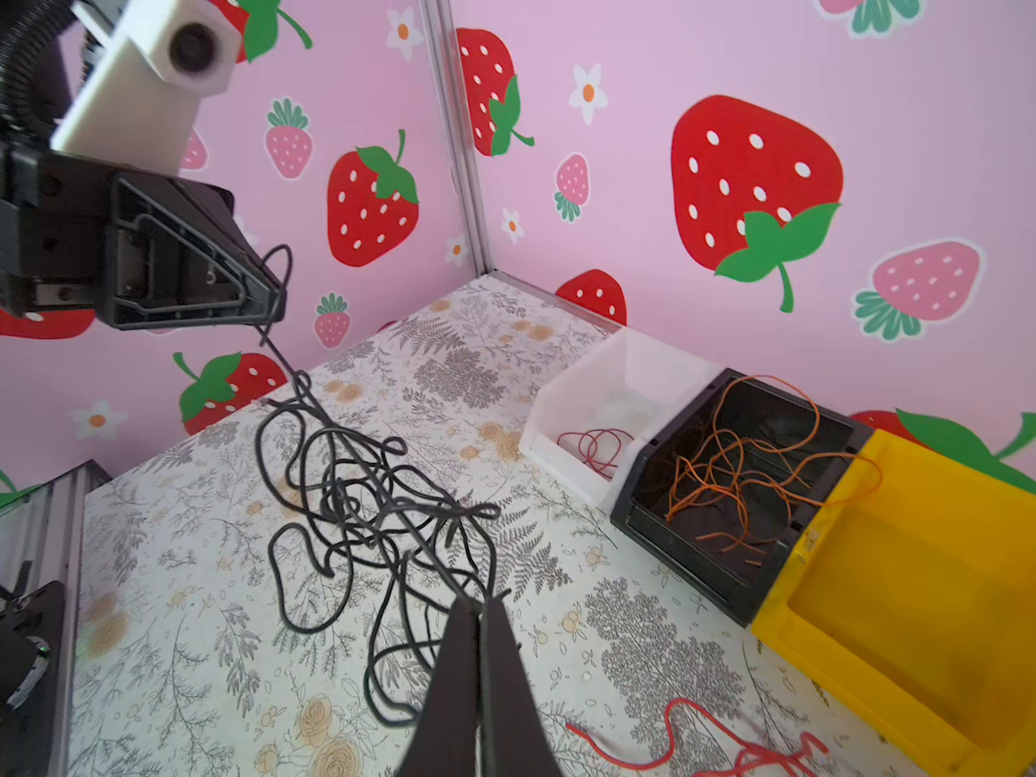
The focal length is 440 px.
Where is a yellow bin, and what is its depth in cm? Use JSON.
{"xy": [930, 605], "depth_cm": 32.0}
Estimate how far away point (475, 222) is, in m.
0.858
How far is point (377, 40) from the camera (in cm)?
65.3
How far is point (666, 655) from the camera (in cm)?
33.2
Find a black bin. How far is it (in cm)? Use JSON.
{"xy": [766, 414], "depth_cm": 40.8}
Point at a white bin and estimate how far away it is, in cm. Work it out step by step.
Position in the image: (636, 379)
Edges: (554, 476), (661, 342)
Span in pixels = sqrt((661 - 554)**2 + (476 - 342)**2) = 171 px
Physical span ~ 18.7 cm
Distance = focal length * physical span / span in pixels = 440 * 18.7 / 171 = 48.1 cm
